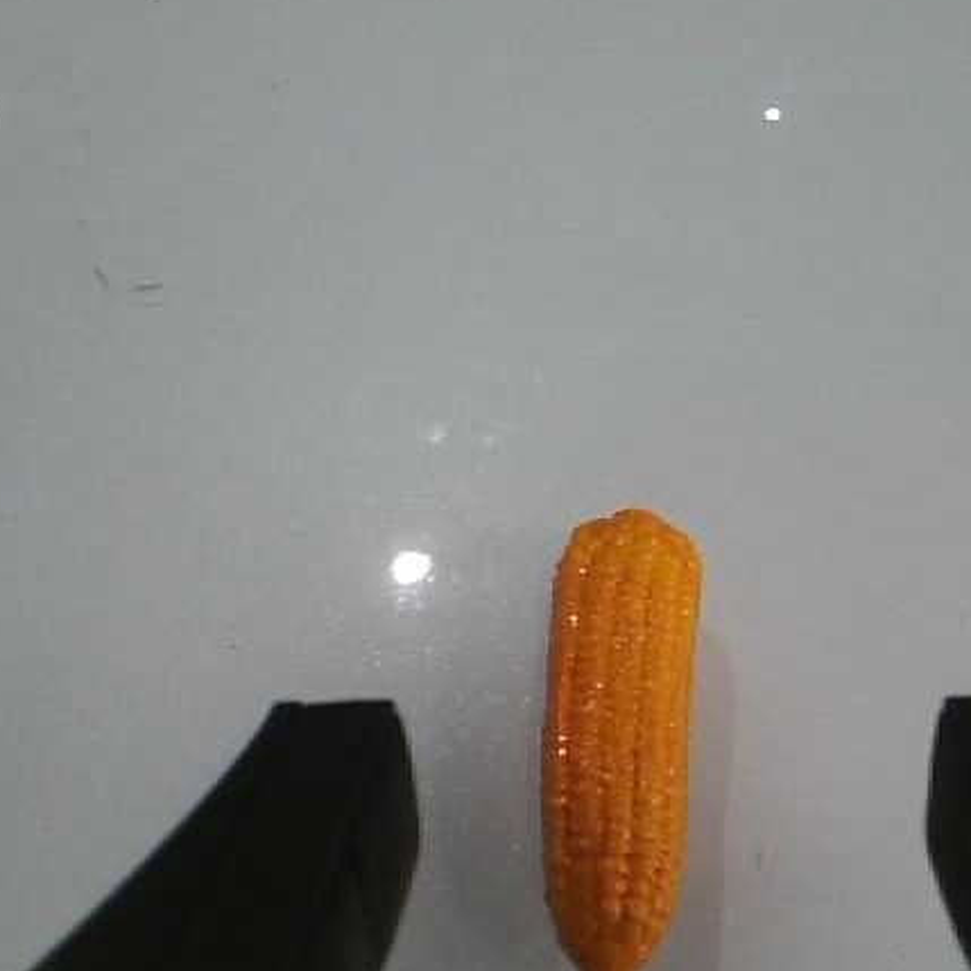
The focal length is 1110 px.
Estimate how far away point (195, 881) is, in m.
0.084
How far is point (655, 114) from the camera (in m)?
0.521
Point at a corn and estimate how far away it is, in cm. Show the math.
Position in the image: (630, 578)
Endpoints: (543, 746), (686, 754)
Size in the image = sqrt((686 - 543)^2 + (754 - 746)^2) = 143 px
Real size: about 3.9 cm
Depth = focal length * real size / size in the image = 1110 * 3.9 / 143 = 30.3 cm
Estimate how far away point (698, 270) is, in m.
0.463
